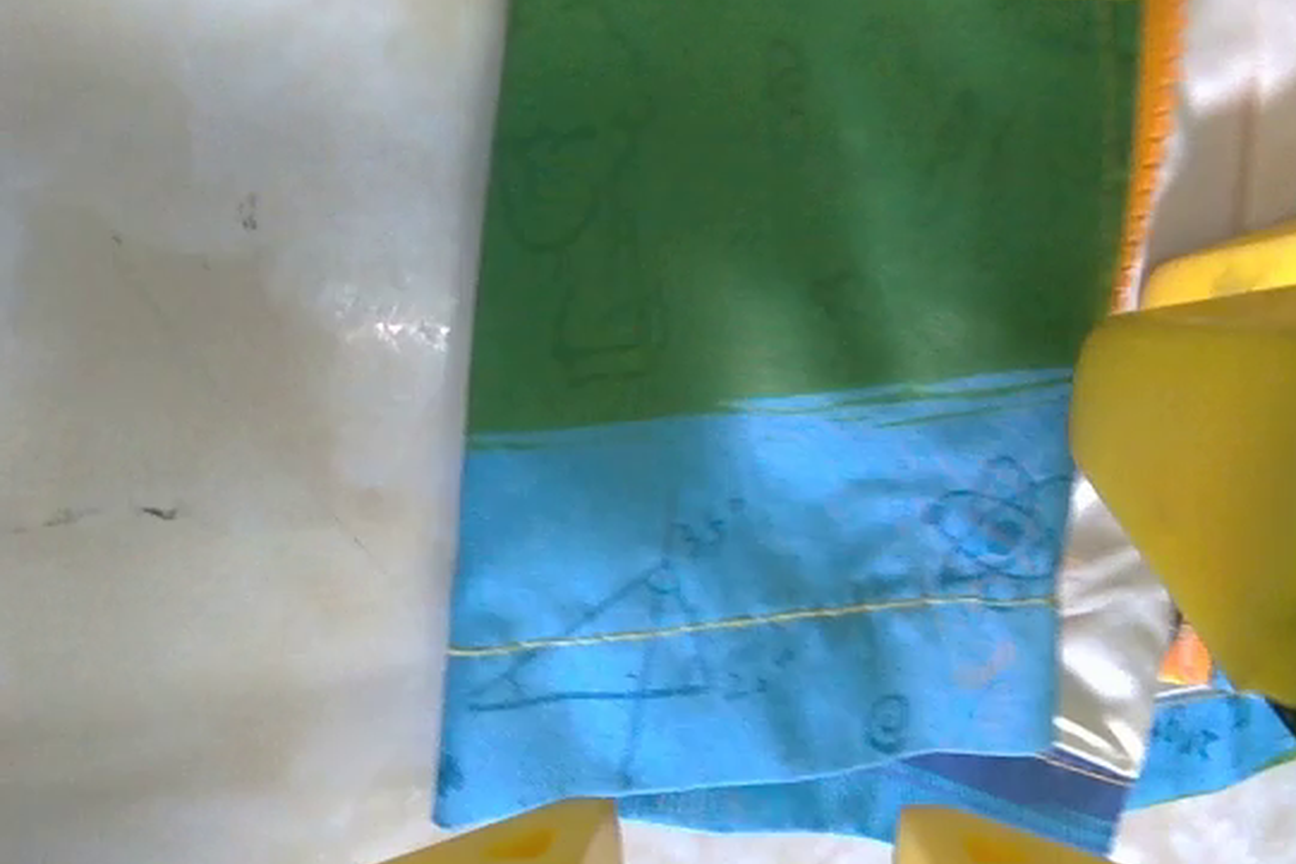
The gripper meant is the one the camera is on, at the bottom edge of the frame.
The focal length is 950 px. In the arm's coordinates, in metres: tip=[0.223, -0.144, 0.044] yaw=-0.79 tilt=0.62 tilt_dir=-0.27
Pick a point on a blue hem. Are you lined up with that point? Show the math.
Blue hem: pixel (767, 668)
Going straight down, the gripper lands at: (673, 777)
Gap right in the image ≈ 0.011 m
Gap up in the image ≈ 0.011 m
Image right, in the arm's axes = (cos(yaw), sin(yaw)) = (cos(-0.79), sin(-0.79)) = (0.704, -0.710)
Image up, in the arm's axes = (-sin(yaw), cos(yaw)) = (0.710, 0.704)
Move = gap right · image right + gap up · image up = 0.011 · (0.704, -0.710) + 0.011 · (0.710, 0.704) = (0.016, 0.000) m
Goal = tip + move = (0.223, -0.144) + (0.016, 0.000) = (0.239, -0.144) m
Distance to move = √(0.016² + 0.000²) = 0.016 m
Lined up (within 0.02 m)? 0.016 < 0.02, so yes
